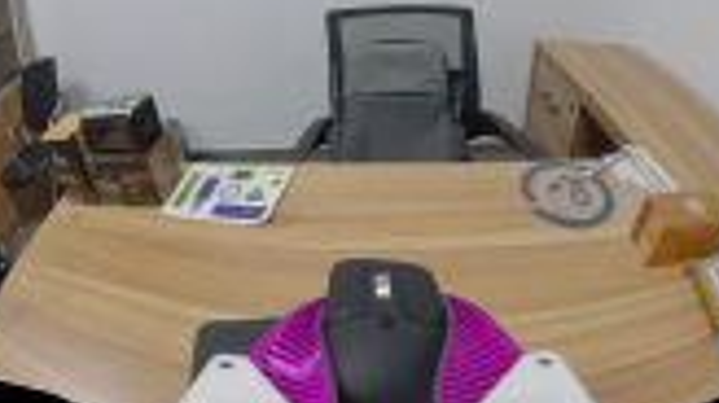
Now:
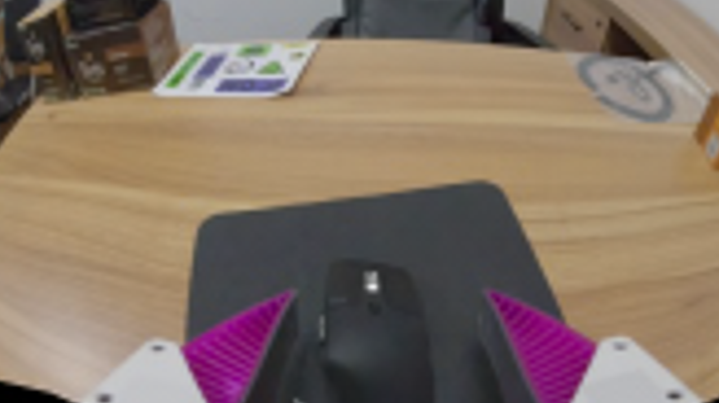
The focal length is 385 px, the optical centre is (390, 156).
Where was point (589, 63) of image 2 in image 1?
[534, 173]
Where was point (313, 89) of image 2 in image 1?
[287, 216]
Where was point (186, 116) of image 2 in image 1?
[188, 236]
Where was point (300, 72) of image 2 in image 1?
[278, 199]
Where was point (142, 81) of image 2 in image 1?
[152, 201]
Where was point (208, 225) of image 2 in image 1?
[205, 327]
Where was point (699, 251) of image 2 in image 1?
[603, 353]
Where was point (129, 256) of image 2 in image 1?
[150, 346]
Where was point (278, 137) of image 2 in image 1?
[257, 261]
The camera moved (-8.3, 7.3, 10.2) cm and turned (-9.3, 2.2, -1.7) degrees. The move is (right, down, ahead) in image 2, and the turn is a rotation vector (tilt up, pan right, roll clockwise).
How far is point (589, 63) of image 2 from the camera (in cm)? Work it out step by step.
In image 1: (534, 173)
Lens distortion: too large to triangulate
Estimated depth ≈ 51.7 cm
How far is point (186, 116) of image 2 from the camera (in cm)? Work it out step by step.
In image 1: (188, 236)
Lens distortion: too large to triangulate
Estimated depth ≈ 39.8 cm
